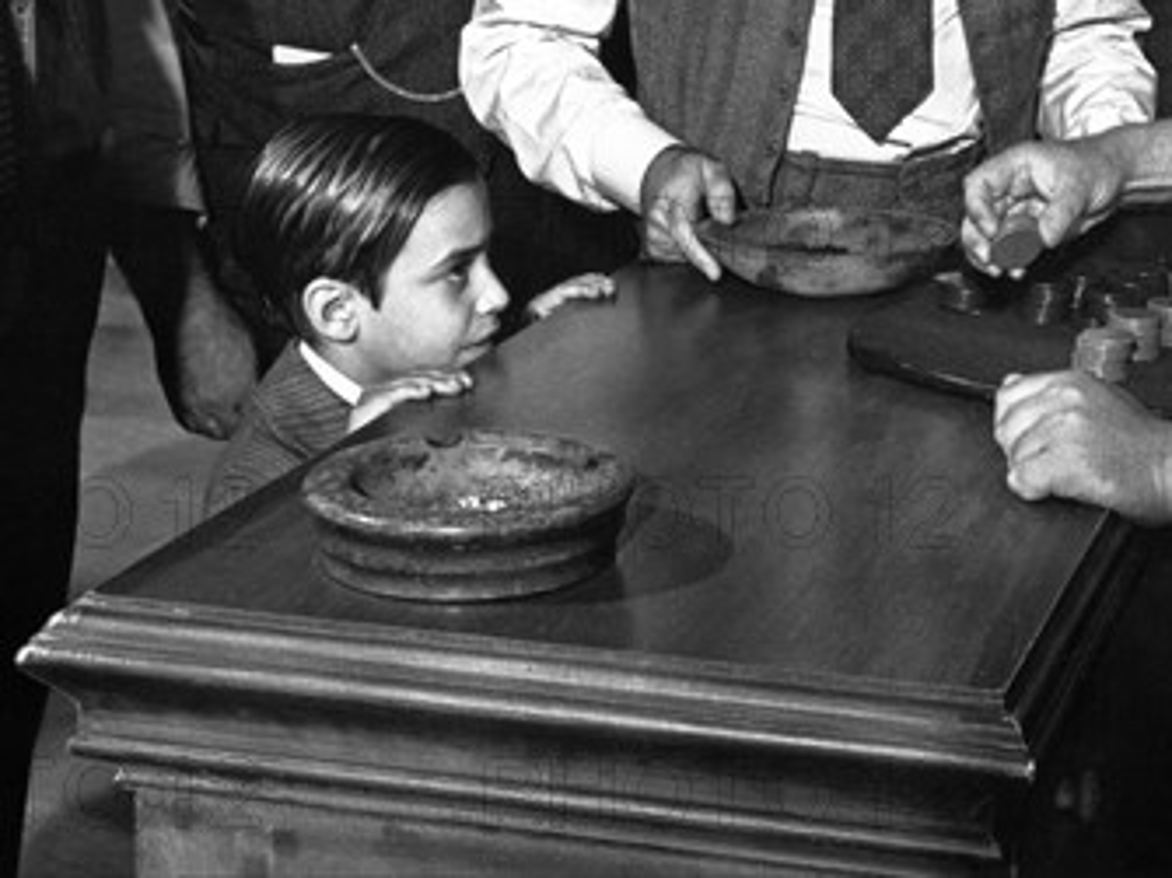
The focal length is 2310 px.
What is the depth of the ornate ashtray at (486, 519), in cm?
181.8
